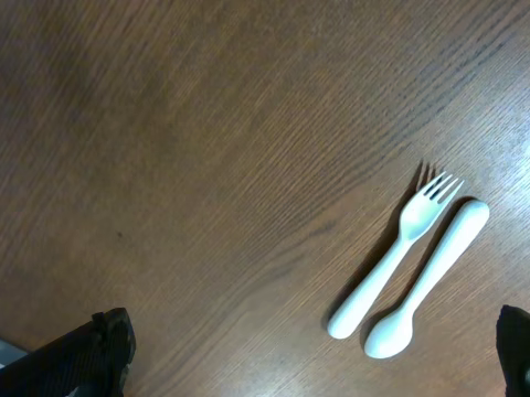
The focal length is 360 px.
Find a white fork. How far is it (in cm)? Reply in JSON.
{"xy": [421, 213], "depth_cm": 25.5}
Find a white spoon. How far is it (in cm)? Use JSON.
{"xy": [391, 332], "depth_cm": 29.1}
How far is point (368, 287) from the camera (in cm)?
27.5
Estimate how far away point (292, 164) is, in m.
0.249
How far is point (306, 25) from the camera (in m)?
0.218
